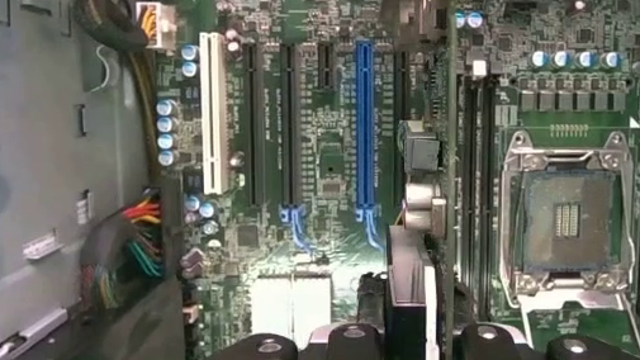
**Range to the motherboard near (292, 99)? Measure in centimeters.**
~27.6 cm

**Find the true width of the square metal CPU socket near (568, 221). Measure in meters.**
~0.053 m

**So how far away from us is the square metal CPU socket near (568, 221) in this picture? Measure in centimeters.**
~28.6 cm

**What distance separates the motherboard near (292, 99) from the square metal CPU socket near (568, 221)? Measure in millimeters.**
~172 mm

